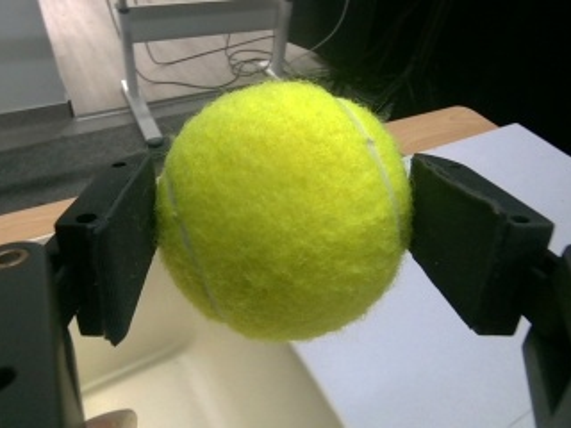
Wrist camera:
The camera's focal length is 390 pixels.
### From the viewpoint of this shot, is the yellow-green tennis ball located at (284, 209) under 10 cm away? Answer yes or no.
Yes

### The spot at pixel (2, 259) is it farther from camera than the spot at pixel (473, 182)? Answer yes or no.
No

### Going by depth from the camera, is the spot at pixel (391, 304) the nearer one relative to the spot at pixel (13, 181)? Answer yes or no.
Yes

